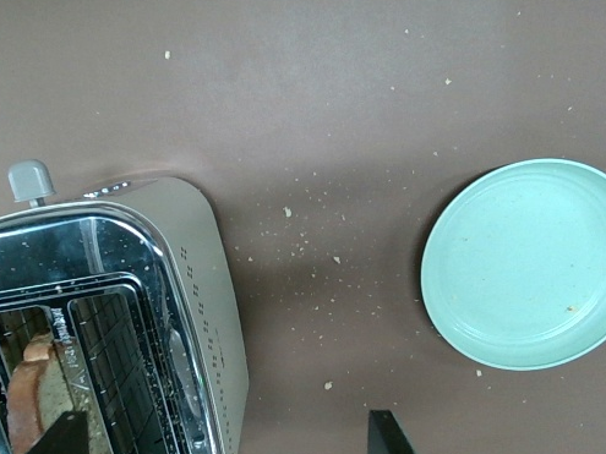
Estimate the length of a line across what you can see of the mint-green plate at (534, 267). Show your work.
True size ≈ 19.8 cm
Edge pixels: (534, 160), (534, 368)
Size in pixels = 368 - 160 = 208 px
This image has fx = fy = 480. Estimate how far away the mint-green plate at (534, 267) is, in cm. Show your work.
Depth = focal length · true size / size in pixels = 480 · 19.8 / 208 = 45.7 cm
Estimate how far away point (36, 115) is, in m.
0.443
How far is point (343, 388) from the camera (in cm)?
48.8
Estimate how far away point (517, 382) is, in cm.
47.6
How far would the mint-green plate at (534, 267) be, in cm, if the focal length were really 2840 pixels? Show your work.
Depth = focal length · true size / size in pixels = 2840 · 19.8 / 208 = 270.3 cm
